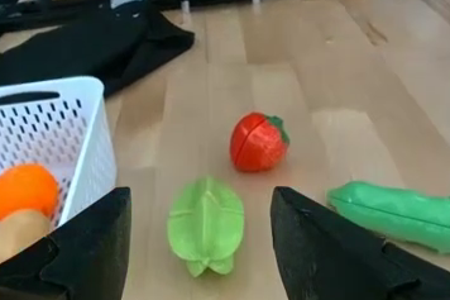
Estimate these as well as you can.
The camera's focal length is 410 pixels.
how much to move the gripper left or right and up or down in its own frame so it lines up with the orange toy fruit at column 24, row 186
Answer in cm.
Left: 11.6 cm, down: 8.5 cm.
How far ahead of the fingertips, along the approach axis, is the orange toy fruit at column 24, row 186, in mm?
175 mm.
